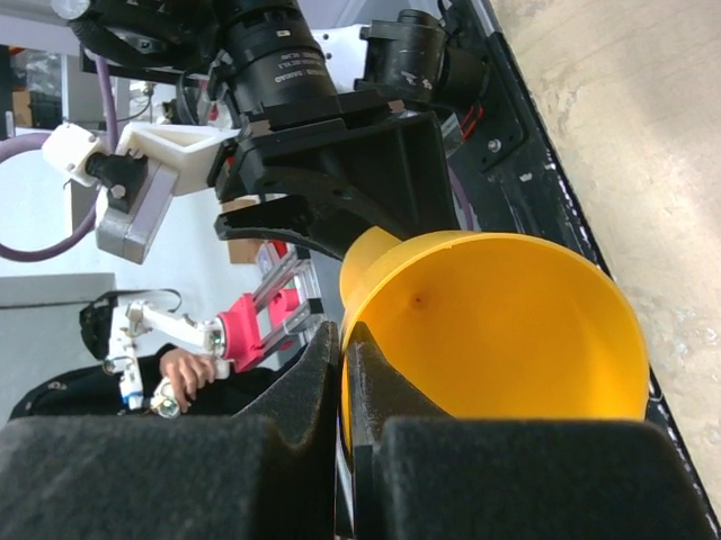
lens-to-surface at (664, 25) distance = 0.39 meters
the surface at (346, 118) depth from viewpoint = 0.24 meters
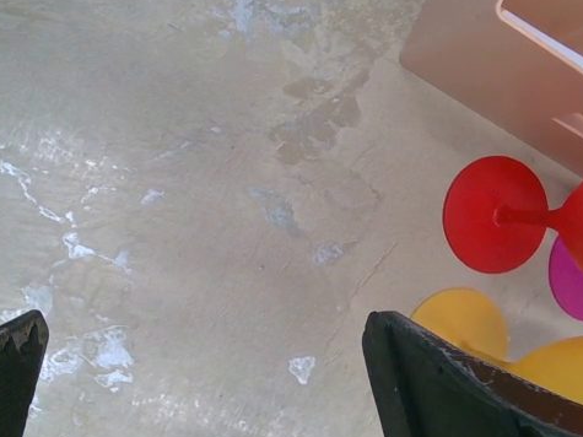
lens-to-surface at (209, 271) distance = 0.30 meters
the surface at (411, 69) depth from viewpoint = 0.32 meters
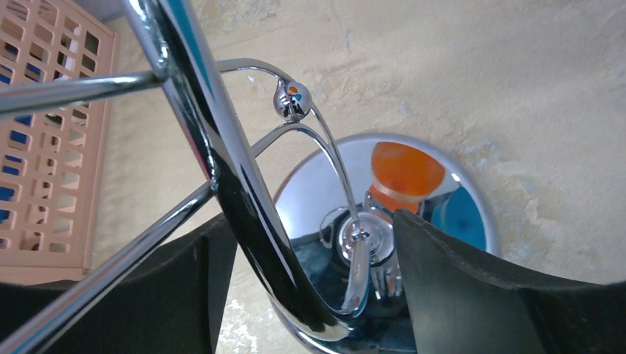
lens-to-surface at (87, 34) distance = 0.32 meters
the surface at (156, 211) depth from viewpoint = 0.27 meters
